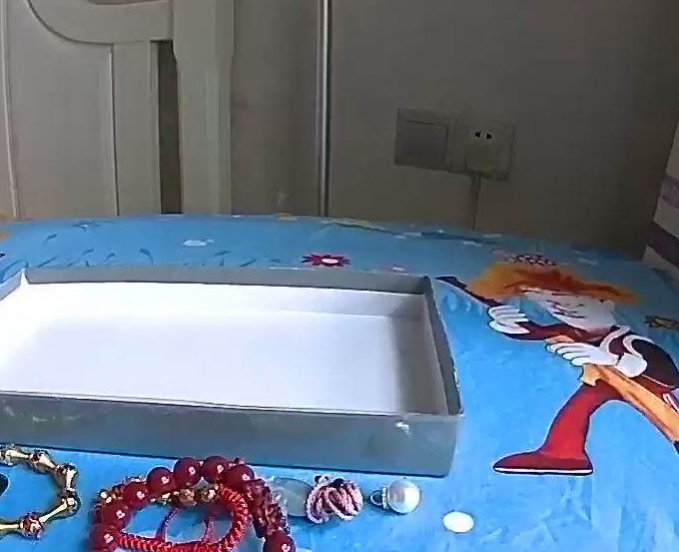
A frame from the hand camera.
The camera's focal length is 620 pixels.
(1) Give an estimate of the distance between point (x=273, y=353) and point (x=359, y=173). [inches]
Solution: 25 in
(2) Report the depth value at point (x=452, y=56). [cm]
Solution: 88 cm
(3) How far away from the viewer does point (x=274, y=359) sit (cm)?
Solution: 35 cm
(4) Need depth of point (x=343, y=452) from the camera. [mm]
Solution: 257 mm
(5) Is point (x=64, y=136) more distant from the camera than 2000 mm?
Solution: no
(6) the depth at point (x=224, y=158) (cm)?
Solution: 97 cm
